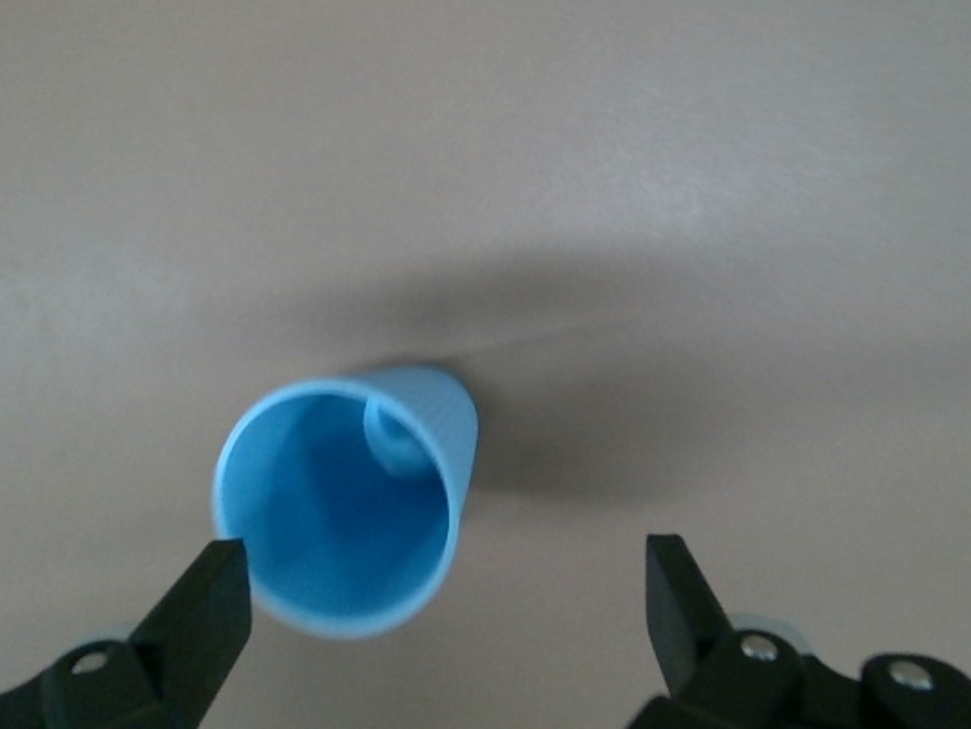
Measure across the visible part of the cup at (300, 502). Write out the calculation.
Actual size ≈ 8.5 cm
Edge pixels: (212, 502), (464, 502)
Size in pixels = 464 - 212 = 252 px
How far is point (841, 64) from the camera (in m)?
0.288
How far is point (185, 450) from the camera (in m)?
0.351
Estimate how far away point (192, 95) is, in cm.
33.4
